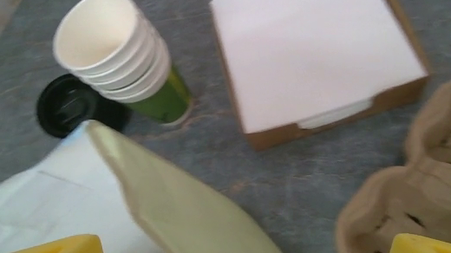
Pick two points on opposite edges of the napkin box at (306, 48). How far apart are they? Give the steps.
Actual size ≈ 21.1 cm
Endpoints: (227, 74), (404, 17)
Size in pixels = √((404 − 227)² + (74 − 17)²) = 186 px
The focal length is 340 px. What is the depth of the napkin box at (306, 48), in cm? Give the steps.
Depth = focal length × actual size ÷ size in pixels = 340 × 21.1 ÷ 186 = 38.6 cm
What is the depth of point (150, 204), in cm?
14.6
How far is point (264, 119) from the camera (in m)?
0.374
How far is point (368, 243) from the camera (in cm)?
31.1
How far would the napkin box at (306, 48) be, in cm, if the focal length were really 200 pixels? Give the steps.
Depth = focal length × actual size ÷ size in pixels = 200 × 21.1 ÷ 186 = 22.7 cm
